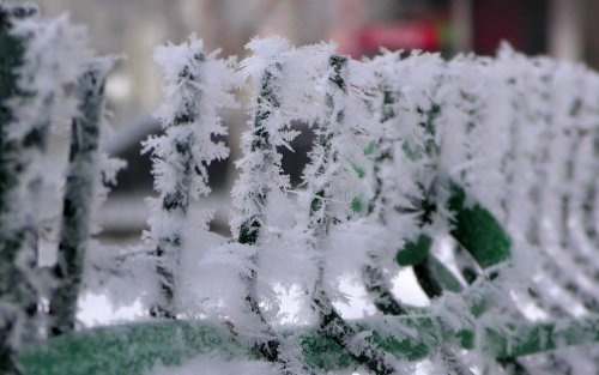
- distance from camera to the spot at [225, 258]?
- 65.1 centimetres.
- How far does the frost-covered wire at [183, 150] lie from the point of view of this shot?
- 64.3 centimetres.
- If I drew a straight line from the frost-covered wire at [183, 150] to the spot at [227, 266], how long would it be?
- 6.8 centimetres.
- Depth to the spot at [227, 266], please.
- 65.3 centimetres.
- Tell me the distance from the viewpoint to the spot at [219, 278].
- 65.4 centimetres.
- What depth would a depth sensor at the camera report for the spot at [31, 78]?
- 57.9 centimetres.
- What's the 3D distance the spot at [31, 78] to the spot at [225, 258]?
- 14.6 centimetres.
